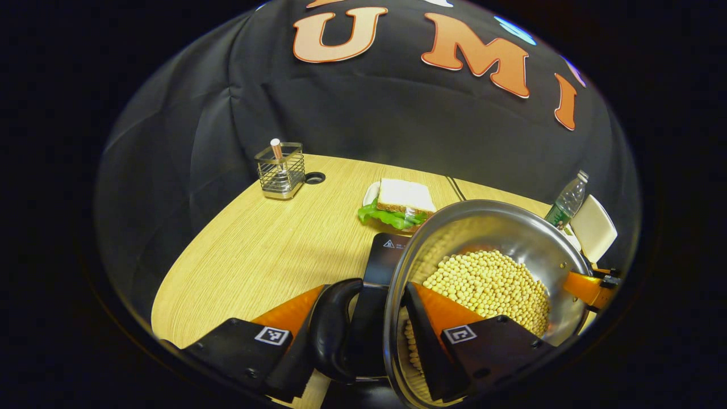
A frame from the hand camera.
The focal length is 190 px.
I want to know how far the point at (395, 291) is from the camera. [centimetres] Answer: 10.9 centimetres.
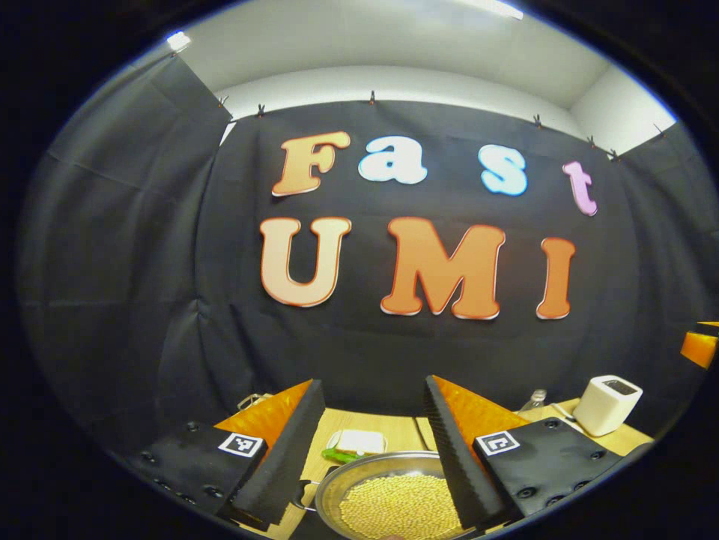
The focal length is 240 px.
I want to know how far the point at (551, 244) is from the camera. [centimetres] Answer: 67.6 centimetres.
